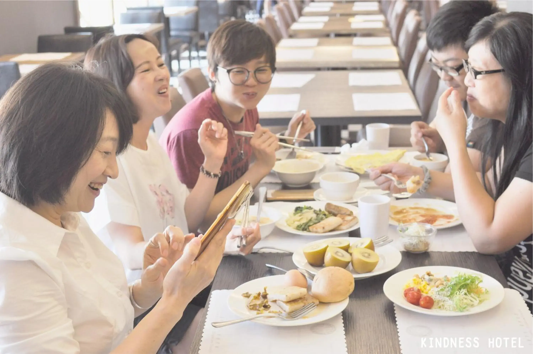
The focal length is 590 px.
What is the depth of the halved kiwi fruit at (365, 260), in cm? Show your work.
Edge pixels: (351, 260), (379, 260)
Physical size ≈ 6.2 cm
Size in the image = 379 - 351 = 28 px
Distance from the camera = focal length · physical size / size in the image = 590 · 6.2 / 28 = 130.6 cm
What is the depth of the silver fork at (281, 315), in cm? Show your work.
Edge pixels: (212, 326), (317, 306)
Physical size ≈ 20.5 cm
Size in the image = √((317 - 212)² + (326 - 306)²) = 107 px
Distance from the camera = focal length · physical size / size in the image = 590 · 20.5 / 107 = 113.0 cm
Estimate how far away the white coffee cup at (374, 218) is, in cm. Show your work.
Edge pixels: (373, 194), (373, 241)
Physical size ≈ 12.1 cm
Size in the image = 241 - 194 = 47 px
Distance from the camera = focal length · physical size / size in the image = 590 · 12.1 / 47 = 151.9 cm
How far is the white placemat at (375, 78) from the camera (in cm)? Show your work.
Edge pixels: (348, 79), (400, 78)
Physical size ≈ 33.5 cm
Size in the image = √((400 - 348)² + (79 - 78)²) = 52 px
Distance from the camera = focal length · physical size / size in the image = 590 · 33.5 / 52 = 380.1 cm
